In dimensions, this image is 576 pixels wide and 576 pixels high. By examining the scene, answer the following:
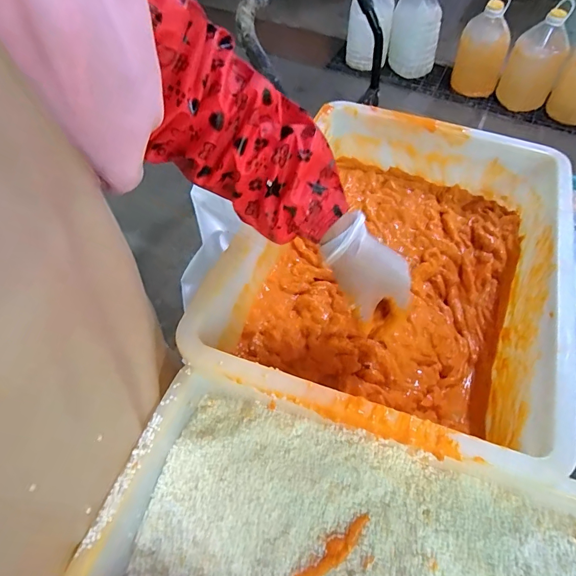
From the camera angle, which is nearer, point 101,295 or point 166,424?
point 101,295

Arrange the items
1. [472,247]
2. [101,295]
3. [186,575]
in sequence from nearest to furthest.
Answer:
1. [101,295]
2. [186,575]
3. [472,247]

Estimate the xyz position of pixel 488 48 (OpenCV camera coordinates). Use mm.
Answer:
(1126, -1337, 2210)

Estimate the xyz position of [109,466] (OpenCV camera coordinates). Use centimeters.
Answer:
(-14.0, 14.2, 32.3)

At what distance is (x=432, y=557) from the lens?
1.079 feet

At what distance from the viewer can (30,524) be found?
232mm

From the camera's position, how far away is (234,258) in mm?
470

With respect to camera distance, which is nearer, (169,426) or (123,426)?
(123,426)

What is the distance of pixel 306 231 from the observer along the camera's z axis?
0.377 m

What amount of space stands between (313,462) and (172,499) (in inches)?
5.36

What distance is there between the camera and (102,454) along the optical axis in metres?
0.304

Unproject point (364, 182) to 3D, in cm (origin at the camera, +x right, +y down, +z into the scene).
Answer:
(12.7, -17.2, 65.3)

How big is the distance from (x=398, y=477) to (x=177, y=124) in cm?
36.7

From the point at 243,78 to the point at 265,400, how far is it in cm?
29.6

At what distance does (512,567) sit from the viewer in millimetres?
318

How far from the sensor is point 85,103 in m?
0.244

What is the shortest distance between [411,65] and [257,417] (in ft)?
8.471

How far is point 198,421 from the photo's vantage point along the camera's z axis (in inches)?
16.22

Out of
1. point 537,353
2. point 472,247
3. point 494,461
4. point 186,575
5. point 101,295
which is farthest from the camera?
point 472,247

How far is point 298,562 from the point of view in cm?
36.7

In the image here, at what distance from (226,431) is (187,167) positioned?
25.7cm

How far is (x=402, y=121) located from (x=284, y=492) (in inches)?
21.91
